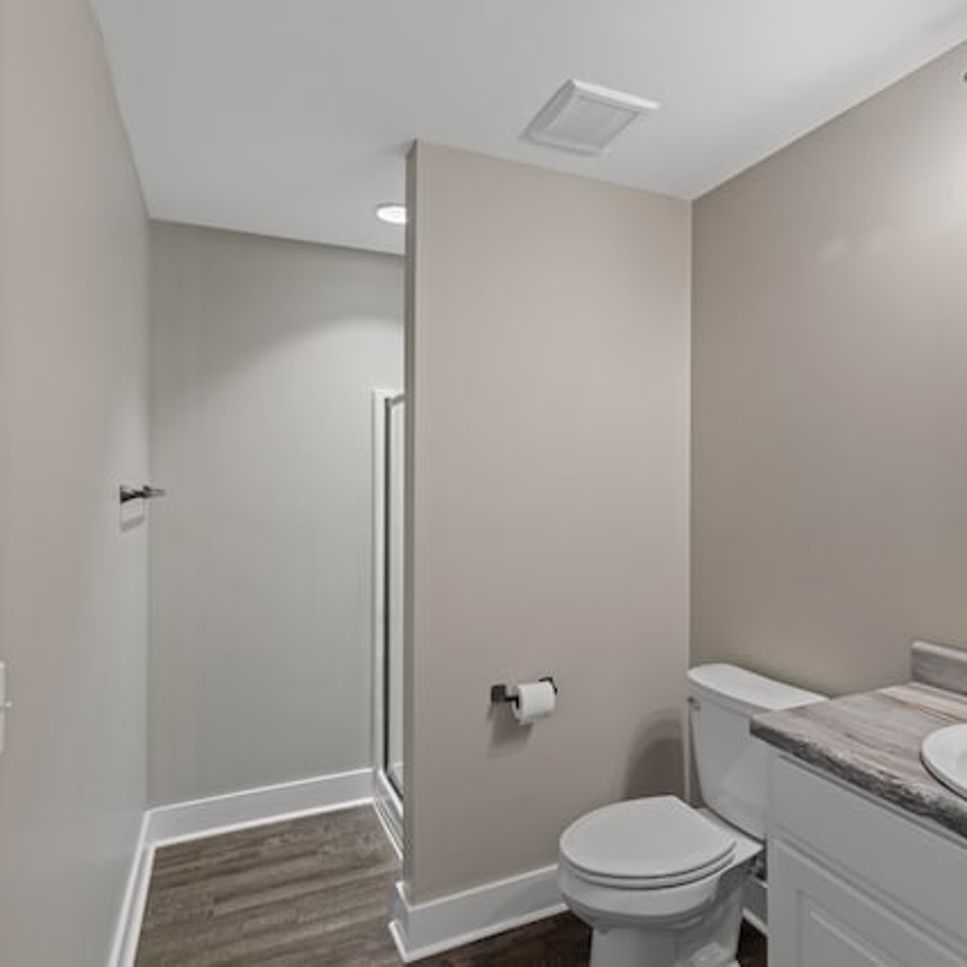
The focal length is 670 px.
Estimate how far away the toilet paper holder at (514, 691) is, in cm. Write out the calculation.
Edges: (489, 695), (556, 685)
Real size ≈ 20.4 cm
Size in the image = sqrt((556 - 489)^2 + (695 - 685)^2) = 68 px
Distance from the camera = focal length * real size / size in the image = 670 * 20.4 / 68 = 201.0 cm
